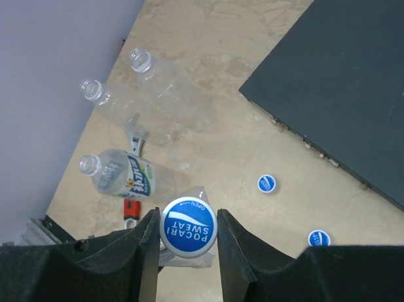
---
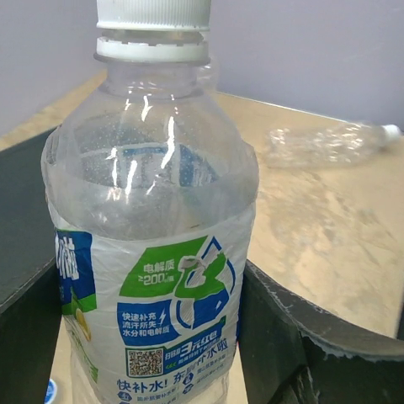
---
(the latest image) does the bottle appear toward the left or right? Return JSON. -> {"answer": "right"}
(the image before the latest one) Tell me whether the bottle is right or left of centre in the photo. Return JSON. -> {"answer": "left"}
